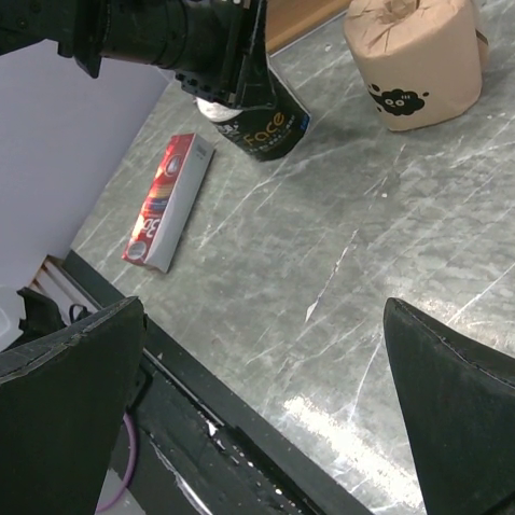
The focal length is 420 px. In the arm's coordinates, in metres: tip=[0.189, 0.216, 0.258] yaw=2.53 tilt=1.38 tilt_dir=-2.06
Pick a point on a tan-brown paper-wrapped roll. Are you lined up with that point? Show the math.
Tan-brown paper-wrapped roll: at (416, 51)
Going straight down, the gripper lands at: (445, 399)
Gap right in the picture ≈ 0.048 m (as if seen from straight overhead; perspective puts the point's pixel left of the landing spot)
Gap up in the picture ≈ 0.261 m
Picture right, in the arm's axes = (cos(yaw), sin(yaw)) = (cos(2.53), sin(2.53)) = (-0.819, 0.574)
Picture up, in the arm's axes = (-sin(yaw), cos(yaw)) = (-0.574, -0.819)
Move = gap right × picture right + gap up × picture up = 0.048 × (-0.819, 0.574) + 0.261 × (-0.574, -0.819) = (-0.189, -0.186) m
Target = tip + move = (0.189, 0.216) + (-0.189, -0.186) = (0.000, 0.030) m
Distance to move = √((-0.189)² + (-0.186)²) = 0.265 m
Lined up (within 0.02 m)? 0.265 ≥ 0.02, so no
